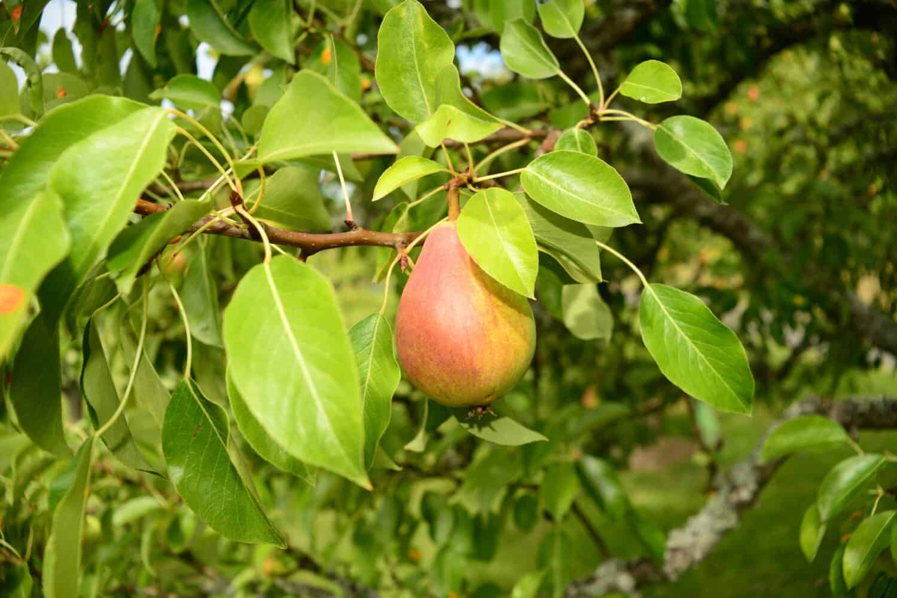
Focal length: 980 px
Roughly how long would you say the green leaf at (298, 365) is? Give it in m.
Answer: 0.086 m
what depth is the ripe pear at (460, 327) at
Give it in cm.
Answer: 44.2 cm
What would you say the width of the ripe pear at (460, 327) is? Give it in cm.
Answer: 6.3 cm
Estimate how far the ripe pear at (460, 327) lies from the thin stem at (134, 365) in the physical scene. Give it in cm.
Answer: 15.2 cm
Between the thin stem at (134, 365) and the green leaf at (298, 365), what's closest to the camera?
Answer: the green leaf
